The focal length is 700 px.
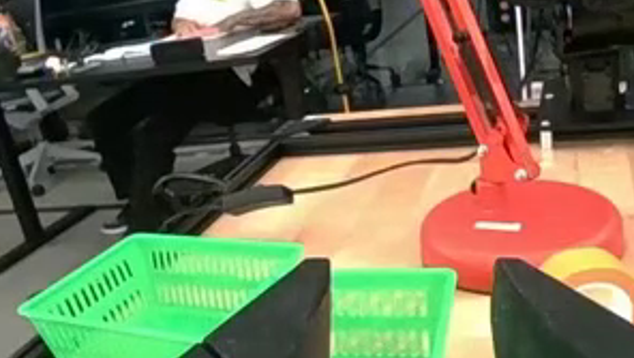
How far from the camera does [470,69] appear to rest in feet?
1.70

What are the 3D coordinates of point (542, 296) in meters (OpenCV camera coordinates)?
(0.029, 0.015, 0.088)

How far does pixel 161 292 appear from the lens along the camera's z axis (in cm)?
51.7

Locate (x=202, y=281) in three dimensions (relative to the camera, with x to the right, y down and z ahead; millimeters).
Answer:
(-81, 73, 502)

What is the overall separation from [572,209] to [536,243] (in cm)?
5.8

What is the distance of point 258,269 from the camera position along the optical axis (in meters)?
0.48

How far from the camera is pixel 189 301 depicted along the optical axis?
510 millimetres

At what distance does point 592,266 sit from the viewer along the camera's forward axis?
14.90 inches

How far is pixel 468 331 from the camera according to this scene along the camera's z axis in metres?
0.44

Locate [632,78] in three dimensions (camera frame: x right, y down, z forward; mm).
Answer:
(330, -105, 708)

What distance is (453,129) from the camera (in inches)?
32.00

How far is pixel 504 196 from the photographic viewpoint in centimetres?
54.7

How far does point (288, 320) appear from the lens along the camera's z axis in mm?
84
